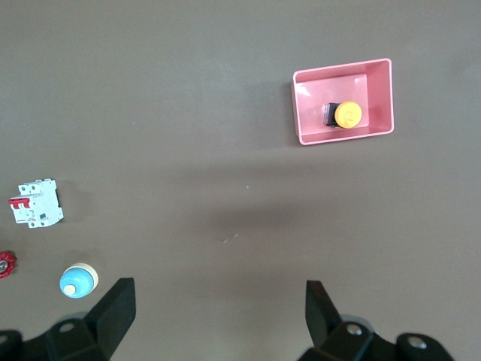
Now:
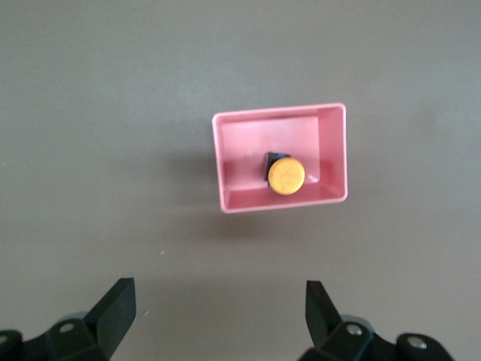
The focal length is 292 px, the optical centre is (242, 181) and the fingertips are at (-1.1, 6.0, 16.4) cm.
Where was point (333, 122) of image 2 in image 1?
[381, 73]
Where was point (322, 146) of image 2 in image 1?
[370, 96]
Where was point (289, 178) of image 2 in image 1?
[350, 115]
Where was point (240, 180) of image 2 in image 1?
[307, 127]
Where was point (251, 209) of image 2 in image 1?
[322, 141]
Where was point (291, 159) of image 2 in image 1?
[351, 101]
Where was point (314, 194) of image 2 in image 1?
[366, 132]
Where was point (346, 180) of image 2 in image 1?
[392, 118]
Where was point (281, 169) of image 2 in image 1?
[344, 108]
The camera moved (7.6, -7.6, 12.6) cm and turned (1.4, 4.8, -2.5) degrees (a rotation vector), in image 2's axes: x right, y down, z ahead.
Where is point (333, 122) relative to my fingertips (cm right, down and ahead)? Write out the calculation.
Match in image 1: (381, 73)
Lens distortion: small
Corrected for the turn = (381, 73) rotated by (-1.4, -4.8, 2.5) degrees = (355, 90)
Parallax in y = 90 − 122 = -32 px
Pixels from centre = 90 − 181 = -91 px
Depth = (focal length × move down − pixels from centre × move ahead) ÷ parallax = (292 × (-7.6) − (-91) × 12.6) ÷ (-32) = (-2219.2 − (-1146.6)) ÷ (-32) = -1072.6 ÷ (-32) = 33.5 cm
Right of the camera = (x − centre x) × depth ÷ focal length = (333 − 242) × 33.5 ÷ 292 = 10.4 cm
Down from the camera = (y − centre y) × depth ÷ focal length = (122 − 181) × 33.5 ÷ 292 = -6.8 cm
Offset = (right, down, depth) − fingertips = (10.4, -6.8, 33.5) − (-1.1, 6.0, 16.4) = (11.5, -12.8, 17.1) cm
Would closing now pinch that exact spot? no
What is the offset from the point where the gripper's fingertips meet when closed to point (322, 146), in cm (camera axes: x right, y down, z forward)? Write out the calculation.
Match in image 1: (370, 96)
Lens distortion: small
Corrected for the turn = (370, 96) rotated by (-1.4, -4.8, 2.5) degrees = (344, 111)
Parallax in y = 111 − 146 = -35 px
Pixels from centre = 111 − 181 = -70 px
Depth = (focal length × move down − pixels from centre × move ahead) ÷ parallax = (292 × (-7.6) − (-70) × 12.6) ÷ (-35) = (-2219.2 − (-882)) ÷ (-35) = -1337.2 ÷ (-35) = 38.2 cm
Right of the camera = (x − centre x) × depth ÷ focal length = (322 − 242) × 38.2 ÷ 292 = 10.5 cm
Down from the camera = (y − centre y) × depth ÷ focal length = (146 − 181) × 38.2 ÷ 292 = -4.6 cm
Offset = (right, down, depth) − fingertips = (10.5, -4.6, 38.2) − (-1.1, 6.0, 16.4) = (11.6, -10.6, 21.8) cm
Would closing now pinch that exact spot? no
